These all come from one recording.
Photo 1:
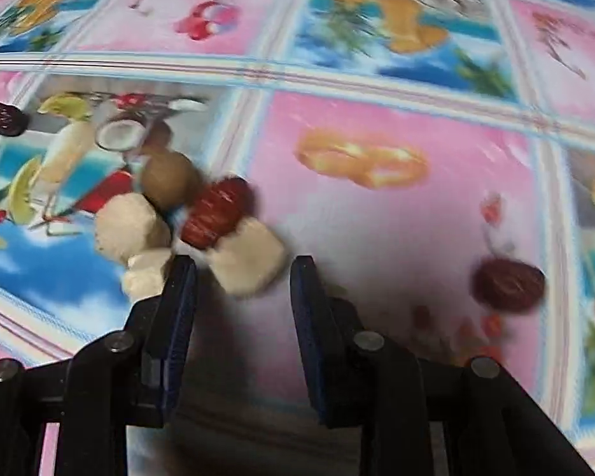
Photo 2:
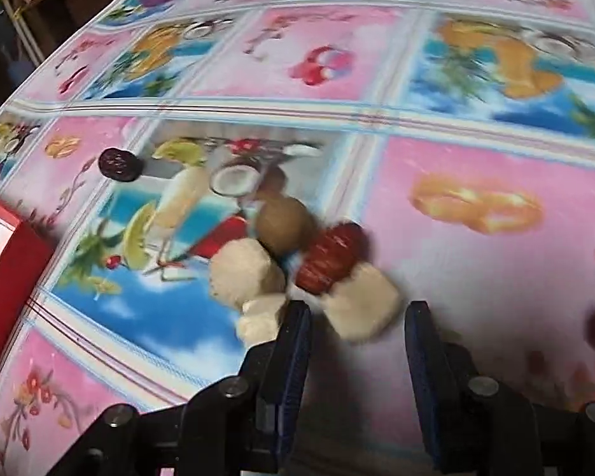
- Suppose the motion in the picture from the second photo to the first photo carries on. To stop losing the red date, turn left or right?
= left
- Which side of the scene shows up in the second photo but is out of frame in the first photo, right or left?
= left
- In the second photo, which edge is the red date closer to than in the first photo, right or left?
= right
